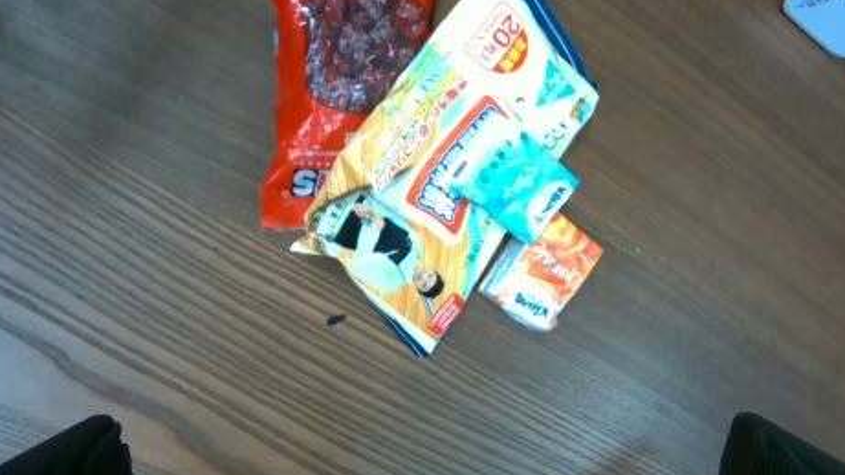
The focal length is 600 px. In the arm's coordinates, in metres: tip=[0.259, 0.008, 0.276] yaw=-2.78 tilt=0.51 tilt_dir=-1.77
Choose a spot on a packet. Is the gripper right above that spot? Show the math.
Packet: at (495, 70)
Going straight down, the gripper lands at: (293, 273)
Error right in the image ≈ 0.113 m
Error up in the image ≈ 0.123 m
Image right, in the arm's axes = (cos(yaw), sin(yaw)) = (cos(-2.78), sin(-2.78)) = (-0.935, -0.354)
Image up, in the arm's axes = (-sin(yaw), cos(yaw)) = (0.354, -0.935)
Move = error right × image right + error up × image up = 0.113 × (-0.935, -0.354) + 0.123 × (0.354, -0.935) = (-0.062, -0.155) m
Goal = tip + move = (0.259, 0.008) + (-0.062, -0.155) = (0.197, -0.147) m
Length of the move = √((-0.062)² + (-0.155)²) = 0.167 m
Lined up (within 0.02 m)? 0.167 ≥ 0.02, so no
